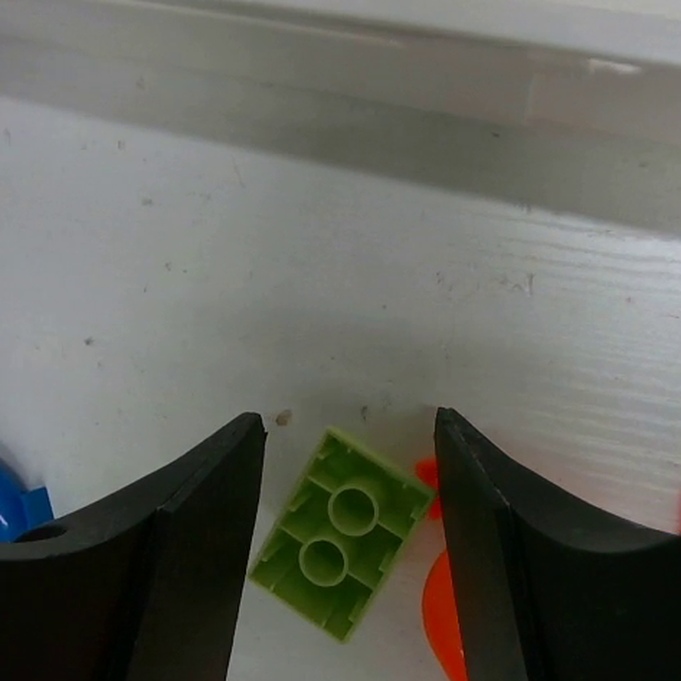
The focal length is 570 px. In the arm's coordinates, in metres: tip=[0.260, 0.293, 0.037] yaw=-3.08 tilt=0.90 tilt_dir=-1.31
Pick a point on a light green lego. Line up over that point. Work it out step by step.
Light green lego: pixel (354, 510)
Where the gripper would land: (361, 417)
Error right in the picture ~ 0.004 m
Error up in the picture ~ -0.021 m
Picture right, in the arm's axes = (cos(yaw), sin(yaw)) = (cos(-3.08), sin(-3.08)) = (-0.998, -0.062)
Picture up, in the arm's axes = (-sin(yaw), cos(yaw)) = (0.062, -0.998)
Move = error right * picture right + error up * picture up = 0.004 * (-0.998, -0.062) + (-0.021) * (0.062, -0.998) = (-0.005, 0.021) m
Goal = tip + move = (0.260, 0.293) + (-0.005, 0.021) = (0.255, 0.314) m
Distance to move = sqrt((-0.005)**2 + 0.021**2) = 0.022 m
Already lined up (within 0.02 m)? 0.022 >= 0.02, so no
